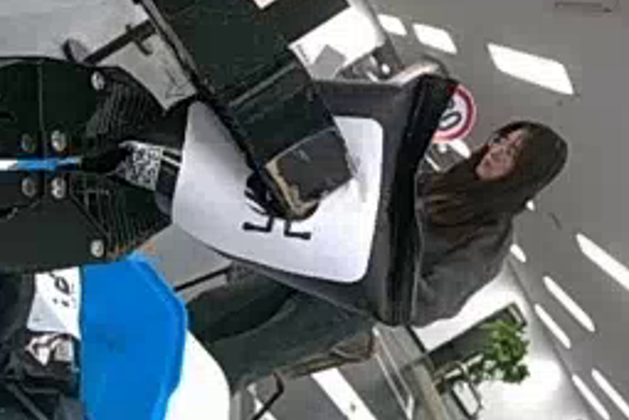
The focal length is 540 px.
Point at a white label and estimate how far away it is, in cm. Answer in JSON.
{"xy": [55, 300], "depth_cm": 39.8}
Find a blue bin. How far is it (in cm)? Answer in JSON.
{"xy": [131, 312], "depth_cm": 56.0}
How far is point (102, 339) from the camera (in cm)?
55.0
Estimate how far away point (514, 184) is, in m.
1.470
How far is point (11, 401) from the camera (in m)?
0.356
